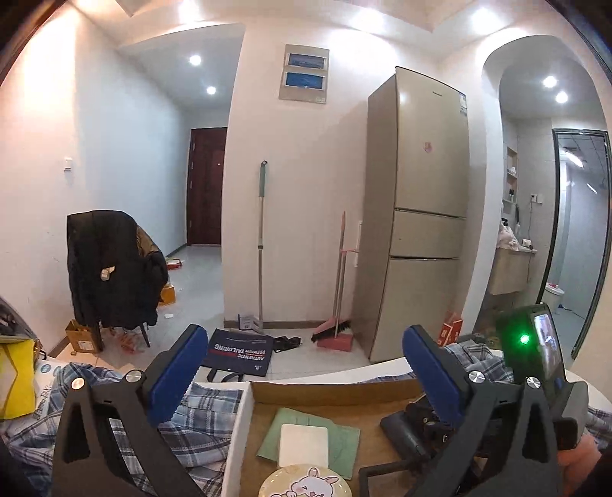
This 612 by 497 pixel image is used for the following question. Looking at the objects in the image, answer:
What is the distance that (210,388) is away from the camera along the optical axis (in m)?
0.26

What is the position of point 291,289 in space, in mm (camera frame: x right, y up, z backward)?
(-99, -221, -1641)

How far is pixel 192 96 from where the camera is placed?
8.495 ft

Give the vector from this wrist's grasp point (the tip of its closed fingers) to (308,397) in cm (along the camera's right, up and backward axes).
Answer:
(0.4, -12.5, -10.6)

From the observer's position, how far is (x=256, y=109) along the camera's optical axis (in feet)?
4.29

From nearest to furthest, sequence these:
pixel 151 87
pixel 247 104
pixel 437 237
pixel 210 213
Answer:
pixel 437 237, pixel 247 104, pixel 151 87, pixel 210 213

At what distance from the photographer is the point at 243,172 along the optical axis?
55.59 inches

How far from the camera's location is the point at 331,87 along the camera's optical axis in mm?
1321

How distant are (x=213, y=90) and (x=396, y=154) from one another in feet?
9.51

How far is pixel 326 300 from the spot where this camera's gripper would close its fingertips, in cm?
159.8

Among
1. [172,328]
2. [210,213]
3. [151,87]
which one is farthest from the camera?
[210,213]

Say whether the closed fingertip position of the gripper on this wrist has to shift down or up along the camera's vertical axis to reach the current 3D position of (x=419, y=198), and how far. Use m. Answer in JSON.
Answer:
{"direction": "up", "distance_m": 0.343}

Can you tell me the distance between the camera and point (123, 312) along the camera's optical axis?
0.98m

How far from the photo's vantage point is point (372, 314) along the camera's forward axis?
1358mm

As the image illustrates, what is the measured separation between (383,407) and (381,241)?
3.673 ft

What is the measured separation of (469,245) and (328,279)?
107.7 cm

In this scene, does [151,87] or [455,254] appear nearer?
[455,254]

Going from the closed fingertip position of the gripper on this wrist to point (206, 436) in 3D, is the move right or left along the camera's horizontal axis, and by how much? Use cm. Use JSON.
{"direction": "left", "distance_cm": 10.4}

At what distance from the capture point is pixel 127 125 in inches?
63.77

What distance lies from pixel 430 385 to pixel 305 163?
153.0 cm

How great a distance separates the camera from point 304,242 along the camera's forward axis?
1.57 m

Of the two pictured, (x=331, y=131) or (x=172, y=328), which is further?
(x=172, y=328)

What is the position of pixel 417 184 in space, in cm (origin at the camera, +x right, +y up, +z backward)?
(57.9, 37.9, -107.8)

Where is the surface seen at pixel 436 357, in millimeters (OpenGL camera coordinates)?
(51, -39, -76)

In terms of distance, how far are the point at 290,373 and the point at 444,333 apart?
3.474 ft

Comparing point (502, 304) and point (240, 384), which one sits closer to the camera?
point (240, 384)

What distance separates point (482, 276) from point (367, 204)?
3.435ft
